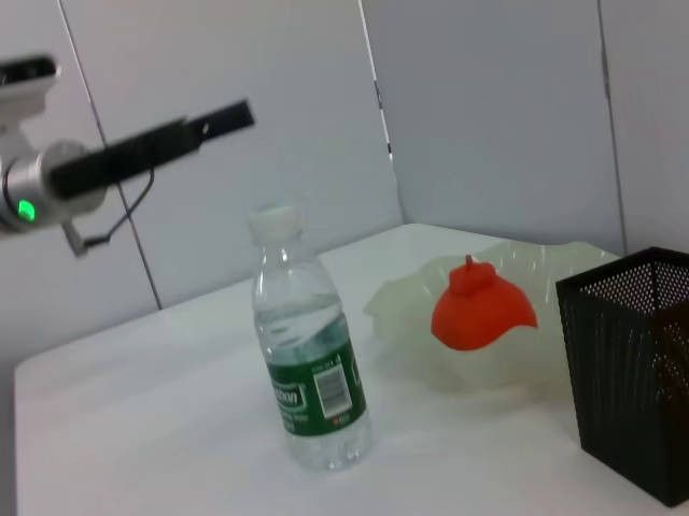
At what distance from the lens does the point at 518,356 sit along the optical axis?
462 mm

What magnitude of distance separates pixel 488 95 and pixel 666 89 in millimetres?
240

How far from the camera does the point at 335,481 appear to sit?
0.43 meters

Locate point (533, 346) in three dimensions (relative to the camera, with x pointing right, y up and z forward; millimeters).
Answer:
(126, -61, 456)

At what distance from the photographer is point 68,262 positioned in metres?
0.84

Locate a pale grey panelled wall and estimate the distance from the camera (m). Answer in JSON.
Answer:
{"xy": [484, 108], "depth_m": 0.810}

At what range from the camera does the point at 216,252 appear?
931 mm

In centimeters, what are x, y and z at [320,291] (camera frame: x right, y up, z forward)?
(-2.0, -2.1, 42.0)

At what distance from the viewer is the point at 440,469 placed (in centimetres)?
41.4

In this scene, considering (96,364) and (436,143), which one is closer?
(96,364)

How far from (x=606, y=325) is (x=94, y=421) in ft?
1.54

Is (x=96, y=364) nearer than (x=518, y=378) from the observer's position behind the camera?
No

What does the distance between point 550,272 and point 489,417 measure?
191 mm

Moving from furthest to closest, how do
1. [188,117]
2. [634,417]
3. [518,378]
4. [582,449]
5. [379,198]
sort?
[379,198] > [188,117] > [518,378] > [582,449] > [634,417]

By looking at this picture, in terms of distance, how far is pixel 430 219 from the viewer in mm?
1001

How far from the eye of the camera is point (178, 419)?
56.8 centimetres

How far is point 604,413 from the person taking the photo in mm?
367

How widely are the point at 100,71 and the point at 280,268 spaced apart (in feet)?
1.76
